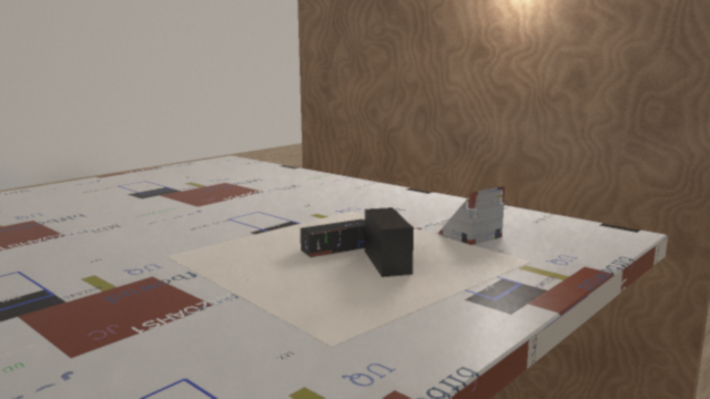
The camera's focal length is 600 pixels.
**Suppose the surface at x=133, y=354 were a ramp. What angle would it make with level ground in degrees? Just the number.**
0

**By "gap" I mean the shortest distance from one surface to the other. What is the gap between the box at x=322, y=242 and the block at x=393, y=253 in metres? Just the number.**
0.010

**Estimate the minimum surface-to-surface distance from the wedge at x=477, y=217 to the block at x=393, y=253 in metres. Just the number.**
0.081

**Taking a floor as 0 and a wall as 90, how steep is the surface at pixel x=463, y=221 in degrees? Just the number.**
90

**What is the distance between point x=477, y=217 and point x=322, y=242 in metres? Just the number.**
0.179

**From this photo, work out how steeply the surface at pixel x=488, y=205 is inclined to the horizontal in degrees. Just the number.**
90

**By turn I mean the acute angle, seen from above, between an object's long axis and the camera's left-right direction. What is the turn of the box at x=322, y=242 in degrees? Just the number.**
27

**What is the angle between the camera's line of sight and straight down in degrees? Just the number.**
76

